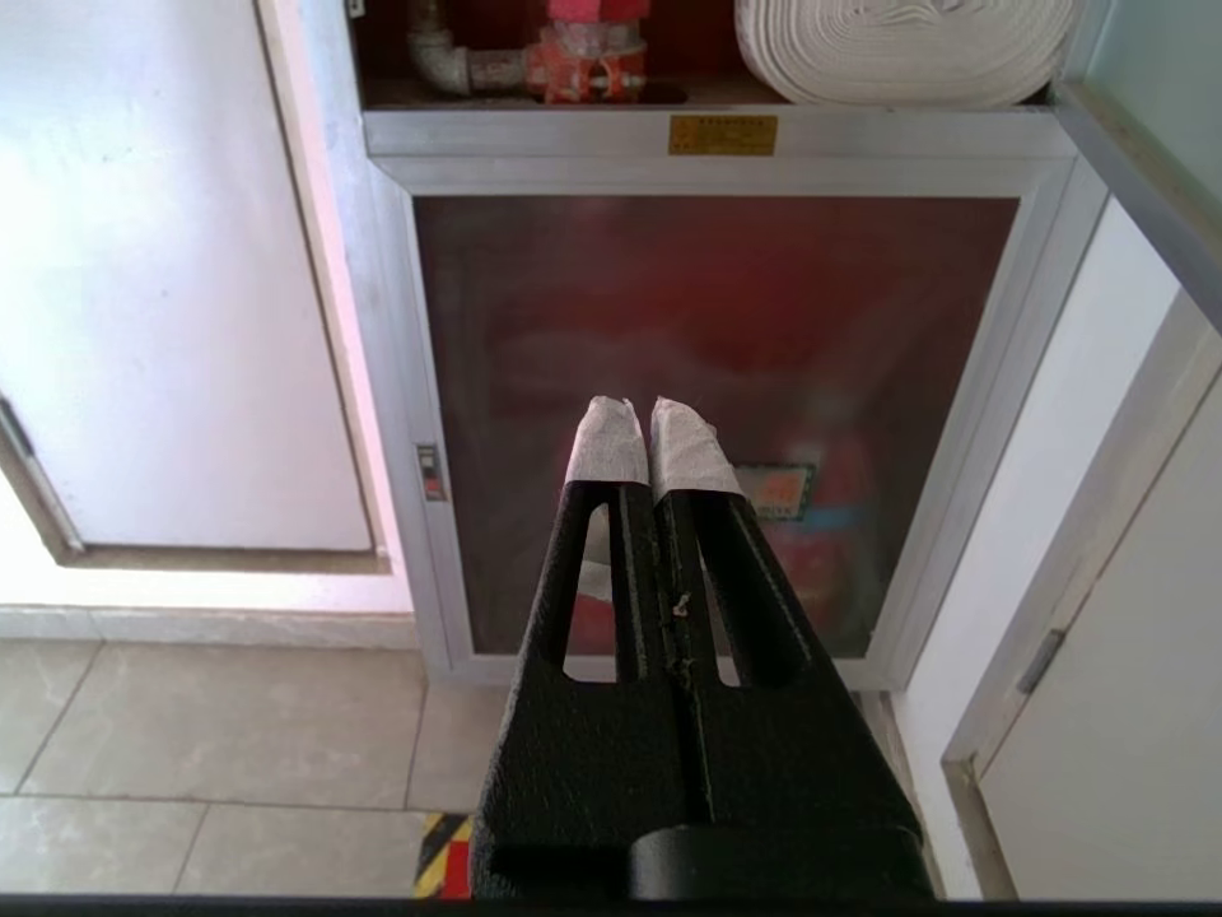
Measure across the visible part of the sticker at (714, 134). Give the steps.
Actual size ≈ 8.9 cm
Opposite edges: (670, 134), (775, 136)
Size in pixels = √((775 - 670)² + (136 - 134)²) = 105 px
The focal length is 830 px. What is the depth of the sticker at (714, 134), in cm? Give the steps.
Distance = focal length · actual size / size in pixels = 830 · 8.9 / 105 = 70.4 cm
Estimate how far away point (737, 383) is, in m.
0.859
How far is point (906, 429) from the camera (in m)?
0.888
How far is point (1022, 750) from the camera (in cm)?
90.1
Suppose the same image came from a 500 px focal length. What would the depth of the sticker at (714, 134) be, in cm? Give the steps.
Distance = focal length · actual size / size in pixels = 500 · 8.9 / 105 = 42.4 cm
